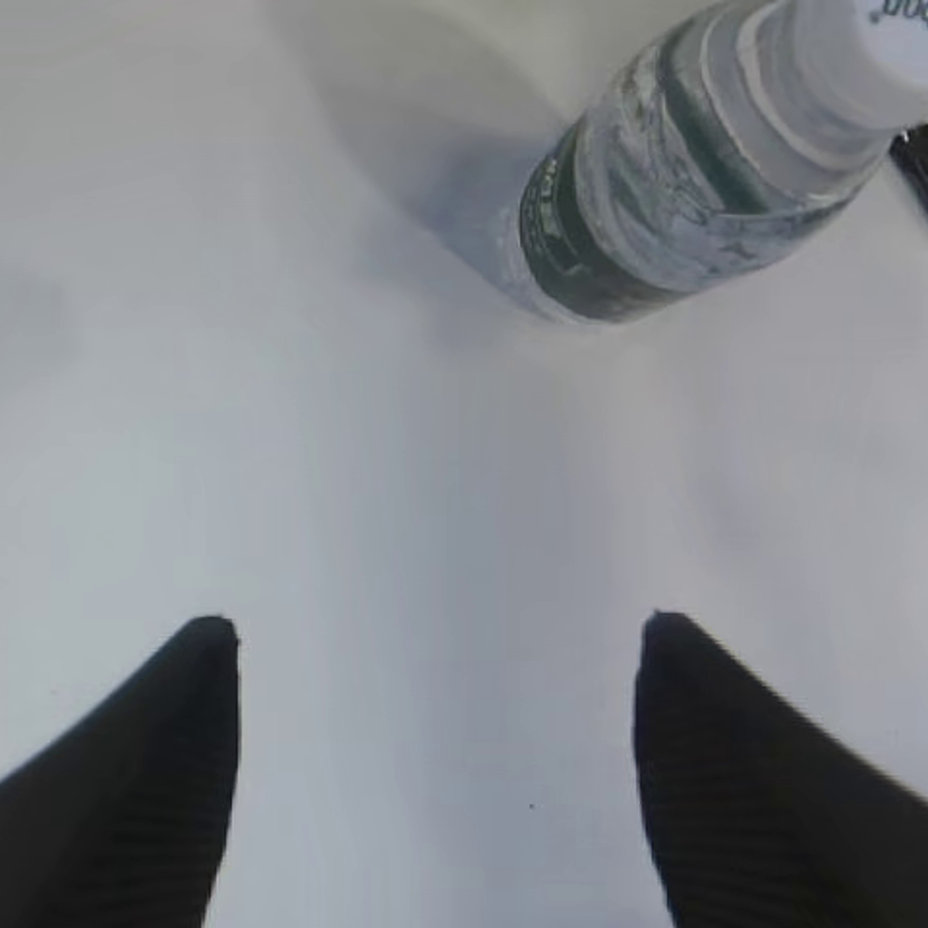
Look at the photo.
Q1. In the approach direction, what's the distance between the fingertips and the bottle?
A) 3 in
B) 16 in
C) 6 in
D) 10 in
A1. A)

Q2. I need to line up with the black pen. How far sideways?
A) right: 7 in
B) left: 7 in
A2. A)

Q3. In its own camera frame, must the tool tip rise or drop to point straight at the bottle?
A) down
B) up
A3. B)

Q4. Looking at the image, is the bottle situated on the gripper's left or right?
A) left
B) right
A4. B)

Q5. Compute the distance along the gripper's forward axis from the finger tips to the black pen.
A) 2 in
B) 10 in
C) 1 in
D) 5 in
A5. B)

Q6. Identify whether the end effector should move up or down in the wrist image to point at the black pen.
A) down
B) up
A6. B)

